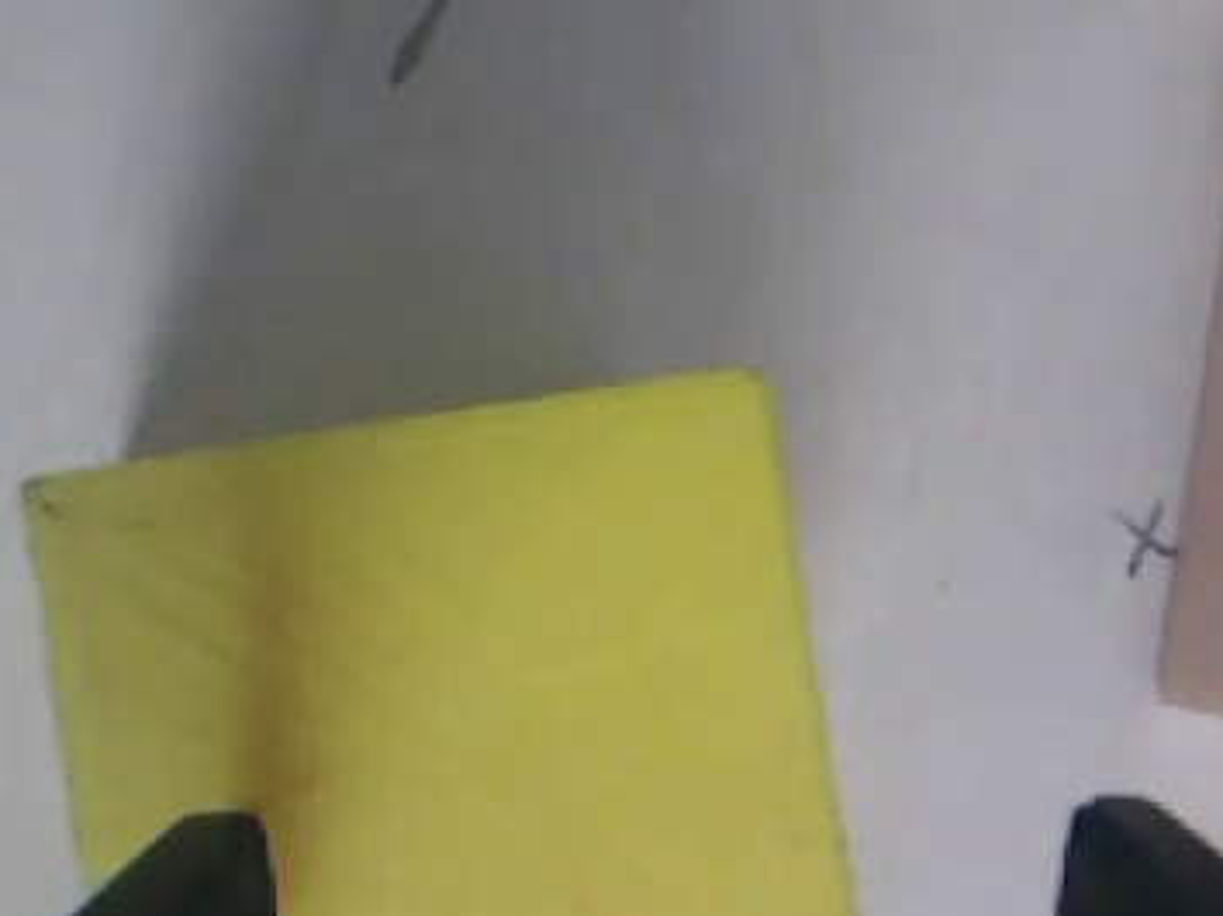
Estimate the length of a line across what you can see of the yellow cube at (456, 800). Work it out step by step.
Actual span ≈ 5.9 cm
Endpoints: (86, 861), (822, 740)
Span in the image = sqrt((822 - 86)^2 + (861 - 740)^2) = 746 px
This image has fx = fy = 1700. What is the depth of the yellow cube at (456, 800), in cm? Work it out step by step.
Depth = focal length * actual span / span in the image = 1700 * 5.9 / 746 = 13.4 cm
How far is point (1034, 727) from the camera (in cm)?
20.9
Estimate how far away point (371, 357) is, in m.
0.196
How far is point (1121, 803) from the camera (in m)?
0.116
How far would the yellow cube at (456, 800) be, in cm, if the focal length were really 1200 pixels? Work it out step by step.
Depth = focal length * actual span / span in the image = 1200 * 5.9 / 746 = 9.5 cm
